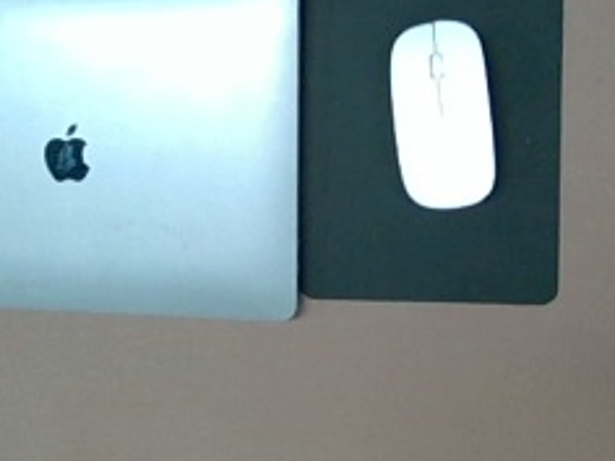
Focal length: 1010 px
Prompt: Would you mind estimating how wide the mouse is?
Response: approx. 0.058 m

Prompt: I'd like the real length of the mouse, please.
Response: approx. 0.114 m

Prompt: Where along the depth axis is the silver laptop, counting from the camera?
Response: approx. 0.647 m

